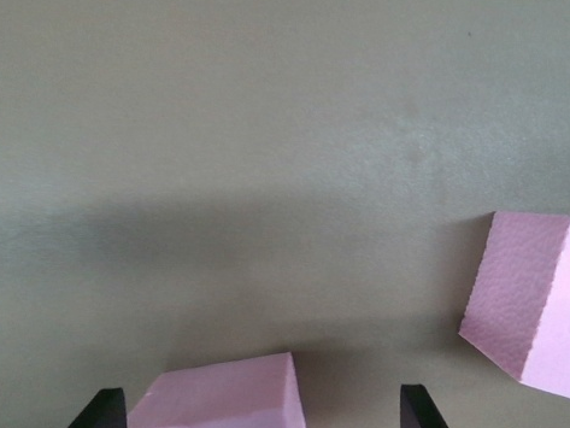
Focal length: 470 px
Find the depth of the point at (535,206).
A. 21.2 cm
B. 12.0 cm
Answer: A
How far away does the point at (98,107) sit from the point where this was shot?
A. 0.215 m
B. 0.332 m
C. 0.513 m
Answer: A
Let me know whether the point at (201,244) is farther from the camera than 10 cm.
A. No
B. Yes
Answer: B
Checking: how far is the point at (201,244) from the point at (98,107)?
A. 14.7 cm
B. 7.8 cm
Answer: B
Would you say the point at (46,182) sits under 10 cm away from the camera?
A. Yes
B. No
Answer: B
